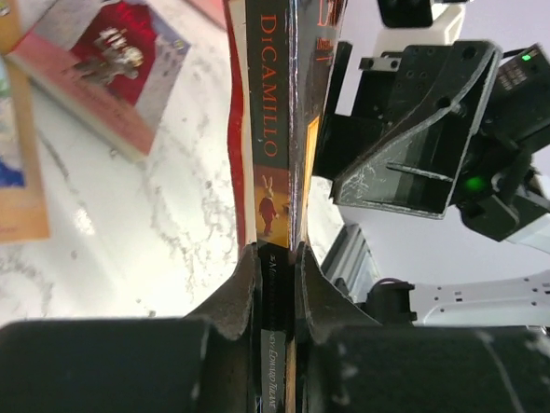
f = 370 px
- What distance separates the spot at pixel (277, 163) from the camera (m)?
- Somewhere near 0.107 metres.
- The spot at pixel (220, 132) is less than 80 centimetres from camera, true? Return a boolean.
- True
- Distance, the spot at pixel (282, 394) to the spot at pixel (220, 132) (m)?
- It comes to 0.412 metres.
